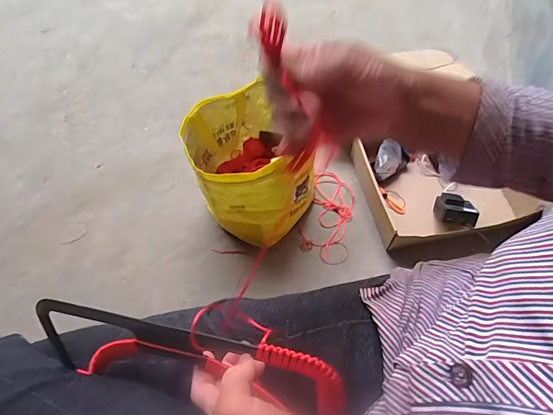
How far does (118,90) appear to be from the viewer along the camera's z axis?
3.527 ft

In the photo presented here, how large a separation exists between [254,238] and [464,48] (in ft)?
2.800

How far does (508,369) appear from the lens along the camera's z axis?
0.250m

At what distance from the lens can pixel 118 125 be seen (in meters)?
0.994

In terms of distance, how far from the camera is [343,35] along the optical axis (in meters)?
1.258

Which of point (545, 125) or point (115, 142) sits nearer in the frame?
point (545, 125)

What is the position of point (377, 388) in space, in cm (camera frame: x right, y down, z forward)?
(8.7, 15.5, 34.7)

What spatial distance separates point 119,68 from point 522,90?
1002mm

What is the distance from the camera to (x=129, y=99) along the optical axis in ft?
3.510

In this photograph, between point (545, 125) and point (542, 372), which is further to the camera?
point (545, 125)

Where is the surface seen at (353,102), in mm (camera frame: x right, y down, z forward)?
(63, -86, 329)

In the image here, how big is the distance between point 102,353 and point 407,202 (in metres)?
0.701

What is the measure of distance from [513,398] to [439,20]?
1.199 m

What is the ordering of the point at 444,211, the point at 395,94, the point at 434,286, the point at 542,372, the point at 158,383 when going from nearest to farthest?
1. the point at 542,372
2. the point at 395,94
3. the point at 434,286
4. the point at 158,383
5. the point at 444,211

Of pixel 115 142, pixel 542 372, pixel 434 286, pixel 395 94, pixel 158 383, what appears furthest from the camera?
pixel 115 142

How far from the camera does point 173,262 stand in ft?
2.707

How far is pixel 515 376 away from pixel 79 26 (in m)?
1.317

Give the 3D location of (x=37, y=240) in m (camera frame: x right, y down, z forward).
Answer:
(-0.509, 0.070, 0.857)

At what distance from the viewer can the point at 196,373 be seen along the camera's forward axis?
378 millimetres

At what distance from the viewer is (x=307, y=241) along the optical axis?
84.6 centimetres

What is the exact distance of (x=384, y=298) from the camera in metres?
0.385

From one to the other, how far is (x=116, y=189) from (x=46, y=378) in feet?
1.697

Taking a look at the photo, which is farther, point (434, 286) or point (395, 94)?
point (434, 286)
